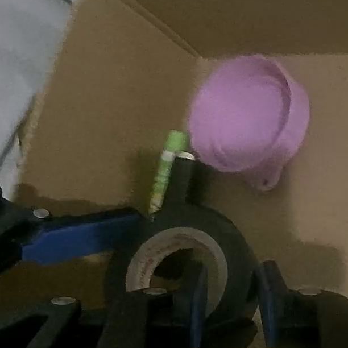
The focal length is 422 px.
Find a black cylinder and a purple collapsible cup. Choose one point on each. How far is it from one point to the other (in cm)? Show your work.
Black cylinder: pixel (183, 175), depth ≈ 25.4 cm
Purple collapsible cup: pixel (242, 124), depth ≈ 24.1 cm
Offset in the image plane ≈ 4.6 cm
Depth offset = 25.4 - 24.1 = 1.3 cm
Straight-line distance = √(offset in the image plane² + depth offset²) = √(4.6² + 1.3²) = 4.8 cm
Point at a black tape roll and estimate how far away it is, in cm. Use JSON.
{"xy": [230, 238], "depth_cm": 14.8}
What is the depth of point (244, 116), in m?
0.241
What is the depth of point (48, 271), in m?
0.209
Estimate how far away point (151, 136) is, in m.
0.266
